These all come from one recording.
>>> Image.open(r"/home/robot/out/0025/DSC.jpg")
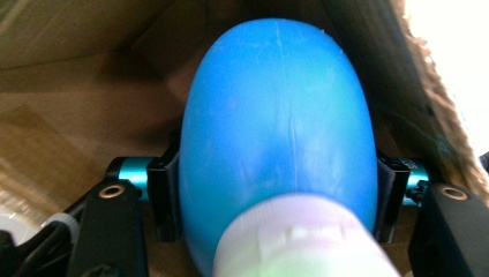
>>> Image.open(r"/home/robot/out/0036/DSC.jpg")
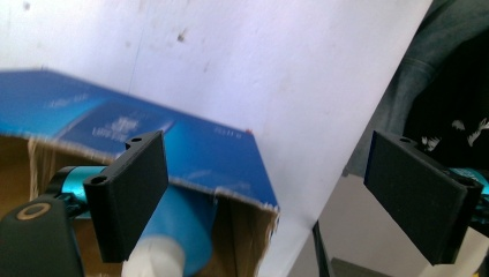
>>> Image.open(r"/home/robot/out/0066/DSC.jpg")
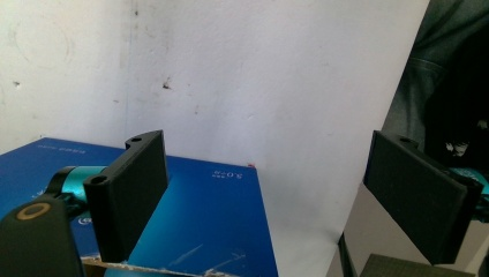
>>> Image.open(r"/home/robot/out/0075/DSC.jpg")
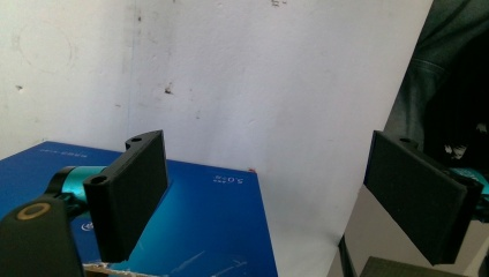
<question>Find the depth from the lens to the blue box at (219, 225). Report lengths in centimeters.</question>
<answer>Roughly 20.1 centimeters</answer>
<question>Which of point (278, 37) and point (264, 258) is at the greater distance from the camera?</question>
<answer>Point (278, 37)</answer>
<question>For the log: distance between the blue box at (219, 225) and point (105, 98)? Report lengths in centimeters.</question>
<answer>Roughly 19.0 centimeters</answer>
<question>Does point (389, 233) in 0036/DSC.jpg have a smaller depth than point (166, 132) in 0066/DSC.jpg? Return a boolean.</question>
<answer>False</answer>
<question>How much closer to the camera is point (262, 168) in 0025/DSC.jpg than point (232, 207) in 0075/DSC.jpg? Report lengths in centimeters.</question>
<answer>16.1 centimeters</answer>
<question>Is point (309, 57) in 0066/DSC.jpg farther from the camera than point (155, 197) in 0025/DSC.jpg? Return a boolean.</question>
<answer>True</answer>
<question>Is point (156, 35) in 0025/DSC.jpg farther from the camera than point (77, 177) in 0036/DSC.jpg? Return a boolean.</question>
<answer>True</answer>
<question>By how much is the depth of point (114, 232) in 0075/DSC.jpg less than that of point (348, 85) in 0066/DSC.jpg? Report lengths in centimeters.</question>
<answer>21.5 centimeters</answer>
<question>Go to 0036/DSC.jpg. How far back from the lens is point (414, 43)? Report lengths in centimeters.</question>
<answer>Roughly 43.2 centimeters</answer>
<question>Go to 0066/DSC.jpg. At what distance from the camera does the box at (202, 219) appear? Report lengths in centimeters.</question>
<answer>Roughly 19.6 centimeters</answer>
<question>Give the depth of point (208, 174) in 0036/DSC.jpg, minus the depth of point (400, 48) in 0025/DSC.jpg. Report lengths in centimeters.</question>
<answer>11.7 centimeters</answer>
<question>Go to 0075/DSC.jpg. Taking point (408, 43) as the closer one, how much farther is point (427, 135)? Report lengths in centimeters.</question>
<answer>Roughly 14.2 centimeters</answer>
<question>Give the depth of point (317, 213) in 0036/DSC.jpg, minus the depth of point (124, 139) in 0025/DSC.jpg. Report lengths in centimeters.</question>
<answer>26.8 centimeters</answer>
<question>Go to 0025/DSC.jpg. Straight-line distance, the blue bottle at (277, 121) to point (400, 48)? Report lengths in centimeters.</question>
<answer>Roughly 3.4 centimeters</answer>
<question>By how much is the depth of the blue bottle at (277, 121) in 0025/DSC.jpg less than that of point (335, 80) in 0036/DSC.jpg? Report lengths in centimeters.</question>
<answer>24.0 centimeters</answer>
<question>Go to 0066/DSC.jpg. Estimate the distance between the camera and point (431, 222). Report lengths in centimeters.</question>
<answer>Roughly 7.1 centimeters</answer>
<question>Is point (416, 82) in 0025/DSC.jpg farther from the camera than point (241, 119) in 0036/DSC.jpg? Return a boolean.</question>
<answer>False</answer>
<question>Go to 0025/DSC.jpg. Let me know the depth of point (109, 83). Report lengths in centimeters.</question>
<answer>Roughly 12.7 centimeters</answer>
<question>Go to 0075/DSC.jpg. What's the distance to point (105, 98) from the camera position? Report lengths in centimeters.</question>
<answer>Roughly 27.4 centimeters</answer>
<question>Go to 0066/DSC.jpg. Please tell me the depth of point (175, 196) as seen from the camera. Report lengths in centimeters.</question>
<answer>Roughly 21.9 centimeters</answer>
